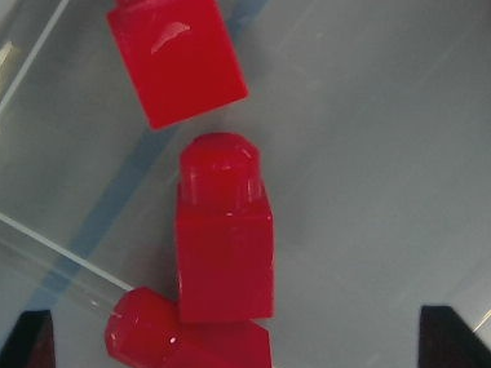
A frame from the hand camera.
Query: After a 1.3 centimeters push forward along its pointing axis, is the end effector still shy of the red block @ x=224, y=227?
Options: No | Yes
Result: Yes
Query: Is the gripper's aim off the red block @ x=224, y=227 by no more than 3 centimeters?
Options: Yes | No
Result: Yes
